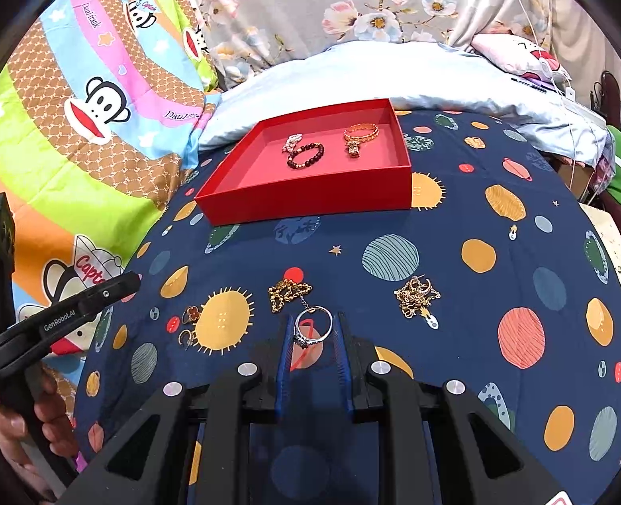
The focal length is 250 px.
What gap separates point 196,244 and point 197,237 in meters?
0.013

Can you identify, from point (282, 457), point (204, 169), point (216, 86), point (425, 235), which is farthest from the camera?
point (216, 86)

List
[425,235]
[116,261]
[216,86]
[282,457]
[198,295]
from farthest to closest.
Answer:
[216,86] > [116,261] > [198,295] > [425,235] > [282,457]

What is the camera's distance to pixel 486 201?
8.31 inches

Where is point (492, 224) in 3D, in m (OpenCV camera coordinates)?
(0.177, -0.029, 0.192)

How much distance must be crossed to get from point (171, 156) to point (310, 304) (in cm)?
47.2

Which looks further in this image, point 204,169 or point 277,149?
point 204,169

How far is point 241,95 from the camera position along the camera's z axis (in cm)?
74.0

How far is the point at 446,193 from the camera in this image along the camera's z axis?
0.232m

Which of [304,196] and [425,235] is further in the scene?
[304,196]

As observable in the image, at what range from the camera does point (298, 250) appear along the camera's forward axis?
236mm

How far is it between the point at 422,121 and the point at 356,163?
181mm

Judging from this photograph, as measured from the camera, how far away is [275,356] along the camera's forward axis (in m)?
0.083

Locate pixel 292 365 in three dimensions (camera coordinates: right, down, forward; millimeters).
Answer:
(-13, 82, 167)

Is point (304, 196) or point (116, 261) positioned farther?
point (116, 261)

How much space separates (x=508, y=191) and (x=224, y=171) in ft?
1.206

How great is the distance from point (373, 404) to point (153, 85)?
908mm

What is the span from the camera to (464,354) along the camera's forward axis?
0.135 m

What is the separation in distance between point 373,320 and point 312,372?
5.9 cm

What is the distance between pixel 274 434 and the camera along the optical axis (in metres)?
0.136

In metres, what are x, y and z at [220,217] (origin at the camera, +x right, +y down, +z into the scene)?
(-0.110, -0.043, 0.287)

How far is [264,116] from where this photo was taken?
459mm

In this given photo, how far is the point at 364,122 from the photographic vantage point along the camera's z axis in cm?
37.7
